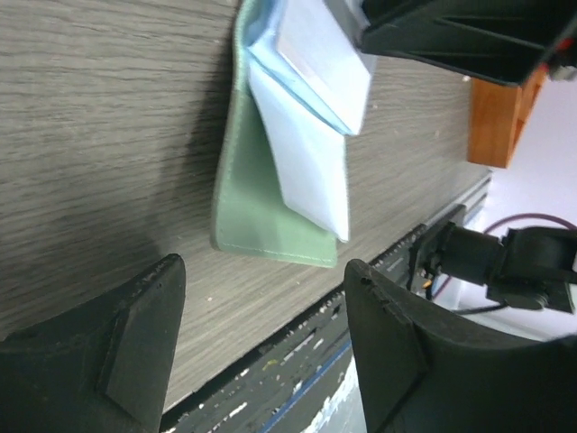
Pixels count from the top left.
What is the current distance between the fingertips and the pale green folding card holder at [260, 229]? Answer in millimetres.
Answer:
16
